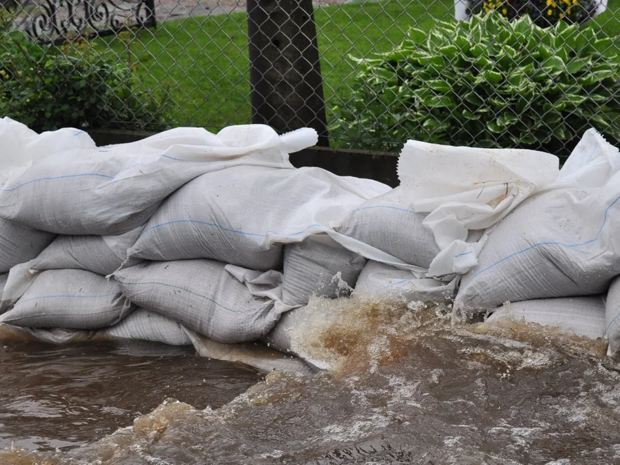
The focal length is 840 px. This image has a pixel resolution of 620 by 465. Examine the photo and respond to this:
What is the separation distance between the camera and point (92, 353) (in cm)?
315

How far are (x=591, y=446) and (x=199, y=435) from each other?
1019mm

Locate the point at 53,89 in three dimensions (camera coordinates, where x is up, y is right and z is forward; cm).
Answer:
(79, -141, 466)

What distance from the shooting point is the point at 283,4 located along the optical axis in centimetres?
415

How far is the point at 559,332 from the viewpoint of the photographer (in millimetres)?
2582

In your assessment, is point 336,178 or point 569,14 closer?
point 336,178

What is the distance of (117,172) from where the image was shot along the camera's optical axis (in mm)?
3145

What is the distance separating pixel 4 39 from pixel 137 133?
1.10 metres

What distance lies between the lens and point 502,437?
2.13 metres

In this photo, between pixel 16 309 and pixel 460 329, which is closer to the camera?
pixel 460 329

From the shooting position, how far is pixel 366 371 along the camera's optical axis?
253 cm

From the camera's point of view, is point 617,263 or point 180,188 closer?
point 617,263

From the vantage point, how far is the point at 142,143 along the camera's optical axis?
11.0ft

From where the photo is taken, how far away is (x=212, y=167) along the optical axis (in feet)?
10.3

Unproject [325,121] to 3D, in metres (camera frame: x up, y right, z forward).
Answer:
(0.57, 0.08, 4.27)

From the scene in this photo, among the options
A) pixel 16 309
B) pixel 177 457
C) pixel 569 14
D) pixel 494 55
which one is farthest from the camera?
pixel 569 14

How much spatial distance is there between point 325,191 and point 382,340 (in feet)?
2.21

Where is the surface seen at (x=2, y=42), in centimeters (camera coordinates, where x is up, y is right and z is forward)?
(109, -176, 487)

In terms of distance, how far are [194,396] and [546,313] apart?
3.75ft

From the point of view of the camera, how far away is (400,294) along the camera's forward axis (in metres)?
2.79

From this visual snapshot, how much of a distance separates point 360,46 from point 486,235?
3198 millimetres

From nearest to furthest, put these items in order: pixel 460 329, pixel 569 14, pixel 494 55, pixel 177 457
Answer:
pixel 177 457, pixel 460 329, pixel 494 55, pixel 569 14

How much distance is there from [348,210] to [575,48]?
5.86 ft
